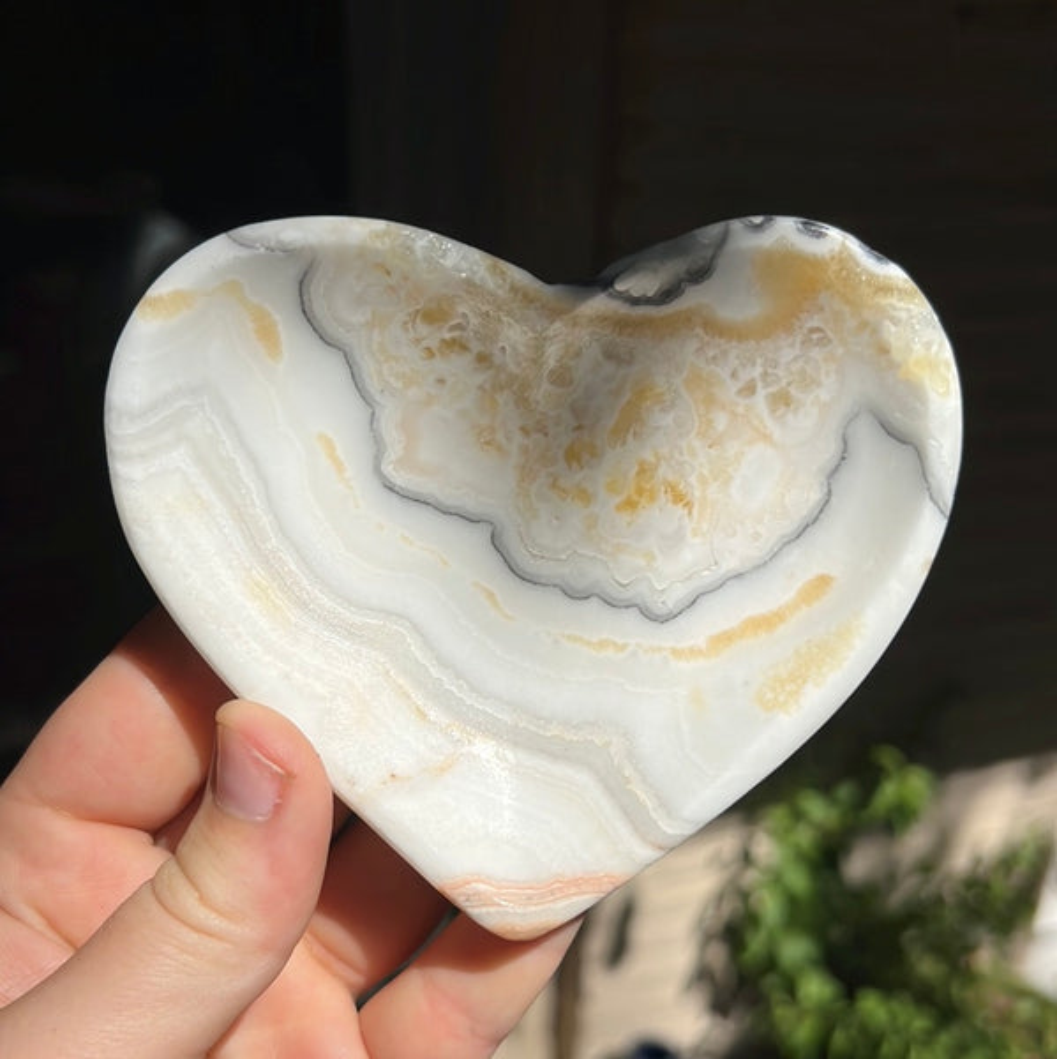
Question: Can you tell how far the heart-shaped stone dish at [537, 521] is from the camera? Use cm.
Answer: 28.9 centimeters

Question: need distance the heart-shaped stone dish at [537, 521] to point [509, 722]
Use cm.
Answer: 3.2 centimeters

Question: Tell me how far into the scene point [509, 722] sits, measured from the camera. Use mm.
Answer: 289 millimeters

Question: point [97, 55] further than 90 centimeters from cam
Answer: no

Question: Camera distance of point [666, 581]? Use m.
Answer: 0.288 meters

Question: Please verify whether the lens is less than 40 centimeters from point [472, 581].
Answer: yes

